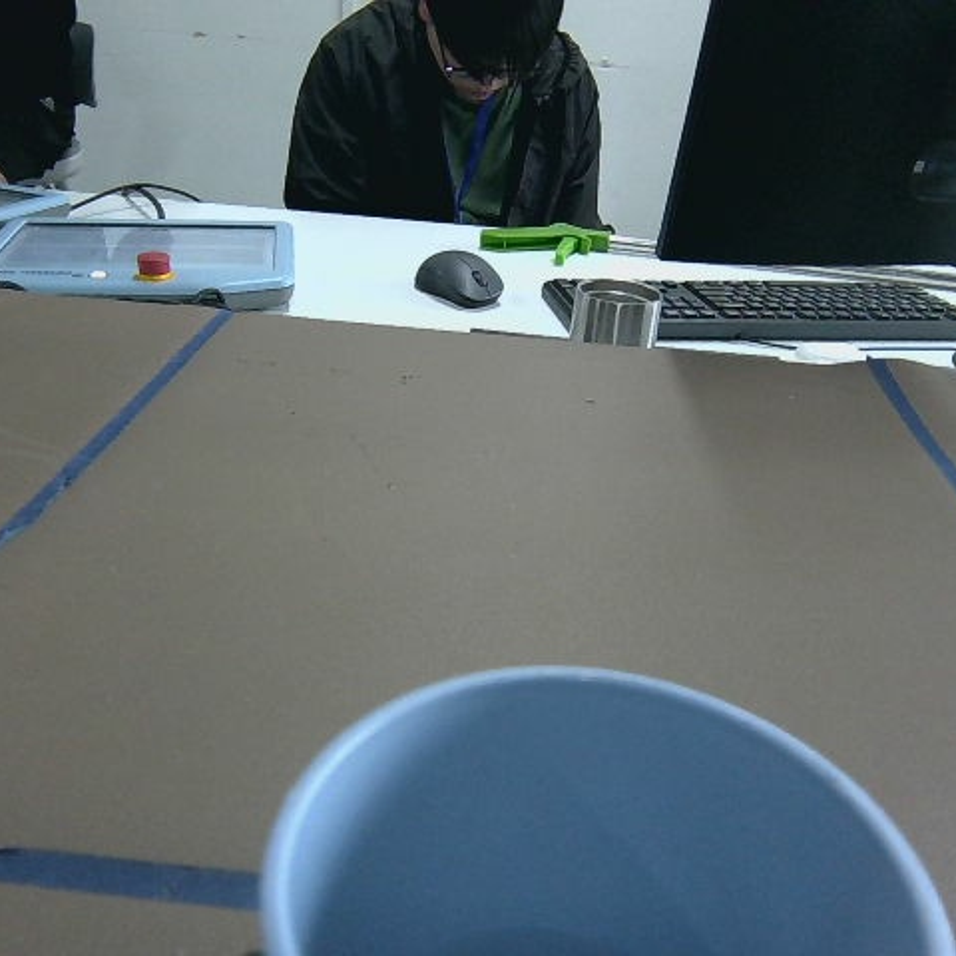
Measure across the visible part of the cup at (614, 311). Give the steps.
Real size ≈ 5.4 cm
Edge pixels: (574, 308), (657, 315)
Apparent size = √((657 - 574)² + (315 - 308)²) = 83 px
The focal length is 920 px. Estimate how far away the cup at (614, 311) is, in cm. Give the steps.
Depth = focal length · real size / apparent size = 920 · 5.4 / 83 = 59.9 cm
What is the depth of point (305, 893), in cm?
16.9
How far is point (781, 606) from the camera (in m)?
0.343
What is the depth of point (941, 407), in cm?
52.3
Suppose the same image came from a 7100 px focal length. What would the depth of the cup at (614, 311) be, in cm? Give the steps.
Depth = focal length · real size / apparent size = 7100 · 5.4 / 83 = 461.9 cm
